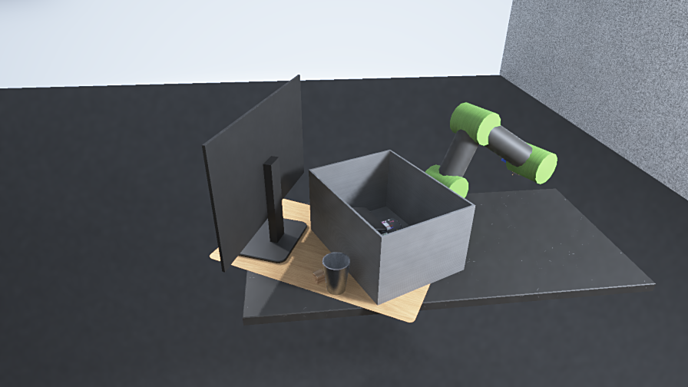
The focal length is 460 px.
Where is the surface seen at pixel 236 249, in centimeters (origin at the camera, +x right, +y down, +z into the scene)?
(-28.5, 14.9, 120.7)

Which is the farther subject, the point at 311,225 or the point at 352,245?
the point at 311,225

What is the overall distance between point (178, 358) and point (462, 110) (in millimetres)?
1615

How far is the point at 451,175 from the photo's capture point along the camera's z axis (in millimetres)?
1420

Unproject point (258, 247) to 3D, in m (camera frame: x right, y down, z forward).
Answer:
(-0.262, 0.165, 1.396)

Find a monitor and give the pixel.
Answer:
(257, 178)

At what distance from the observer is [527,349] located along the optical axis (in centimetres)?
210.2

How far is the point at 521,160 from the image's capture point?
1.417 m

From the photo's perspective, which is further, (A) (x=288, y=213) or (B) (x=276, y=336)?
(B) (x=276, y=336)

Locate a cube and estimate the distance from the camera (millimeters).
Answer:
[319, 276], 1257 millimeters

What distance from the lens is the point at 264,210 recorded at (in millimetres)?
1348

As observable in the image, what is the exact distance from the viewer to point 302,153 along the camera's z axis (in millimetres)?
1590

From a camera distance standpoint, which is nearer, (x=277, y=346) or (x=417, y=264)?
(x=417, y=264)

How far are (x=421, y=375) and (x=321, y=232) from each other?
95.7 centimetres

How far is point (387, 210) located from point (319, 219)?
0.976 ft

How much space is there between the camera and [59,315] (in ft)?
7.420

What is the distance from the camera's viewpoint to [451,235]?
122.4cm

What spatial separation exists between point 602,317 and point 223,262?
2.001 m

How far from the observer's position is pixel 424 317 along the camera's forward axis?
2.269 metres
